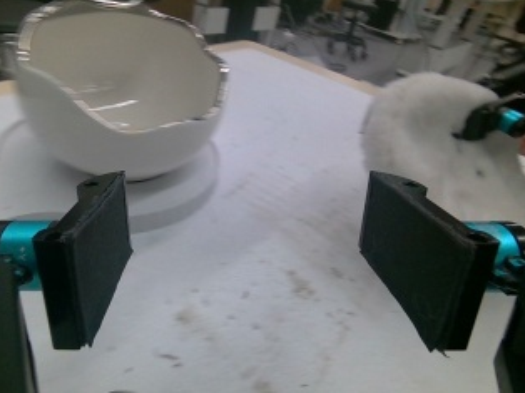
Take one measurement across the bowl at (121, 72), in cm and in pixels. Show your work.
True size ≈ 12.3 cm
Edge pixels: (15, 67), (221, 103)
Apparent size = sqrt((221 - 15)^2 + (103 - 67)^2) = 209 px
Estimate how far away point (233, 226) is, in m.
0.260
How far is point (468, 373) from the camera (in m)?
0.196
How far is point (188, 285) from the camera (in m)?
0.212
